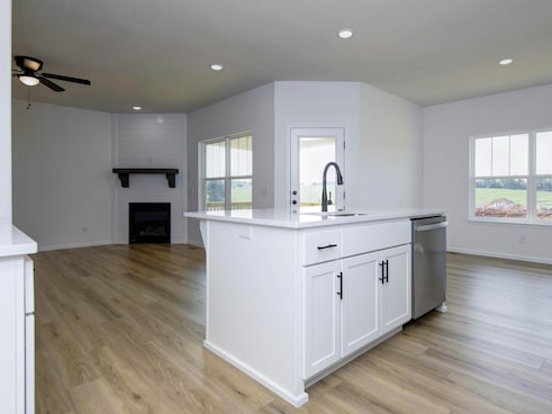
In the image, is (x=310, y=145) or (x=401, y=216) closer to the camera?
(x=401, y=216)

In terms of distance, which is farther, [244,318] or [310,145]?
[310,145]

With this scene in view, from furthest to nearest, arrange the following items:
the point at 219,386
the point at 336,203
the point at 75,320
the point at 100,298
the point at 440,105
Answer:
the point at 440,105 > the point at 336,203 > the point at 100,298 > the point at 75,320 > the point at 219,386

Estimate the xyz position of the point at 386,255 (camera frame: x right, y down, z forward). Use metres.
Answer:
(0.77, 0.34, 2.24)

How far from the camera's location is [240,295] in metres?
2.11

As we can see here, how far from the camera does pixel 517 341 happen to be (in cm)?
230

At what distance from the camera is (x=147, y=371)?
215 centimetres

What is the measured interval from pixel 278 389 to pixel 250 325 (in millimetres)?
384

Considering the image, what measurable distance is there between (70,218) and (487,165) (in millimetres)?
7707

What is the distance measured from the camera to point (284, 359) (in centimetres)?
181

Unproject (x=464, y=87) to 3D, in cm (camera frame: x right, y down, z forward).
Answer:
(289, -183, 471)

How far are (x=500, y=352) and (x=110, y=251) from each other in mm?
6129

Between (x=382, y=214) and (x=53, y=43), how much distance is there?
3.85 meters

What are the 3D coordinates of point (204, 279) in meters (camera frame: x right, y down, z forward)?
(-0.87, 0.89, 4.23)

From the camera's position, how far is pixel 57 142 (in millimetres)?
6551

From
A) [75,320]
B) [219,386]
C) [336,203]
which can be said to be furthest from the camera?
[336,203]

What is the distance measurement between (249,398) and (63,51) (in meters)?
4.11

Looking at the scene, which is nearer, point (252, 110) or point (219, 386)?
point (219, 386)

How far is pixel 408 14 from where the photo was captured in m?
2.78

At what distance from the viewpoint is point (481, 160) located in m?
5.33

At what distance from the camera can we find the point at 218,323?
2318mm

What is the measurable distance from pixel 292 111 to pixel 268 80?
0.57 m

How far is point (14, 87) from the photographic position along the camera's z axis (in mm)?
5442
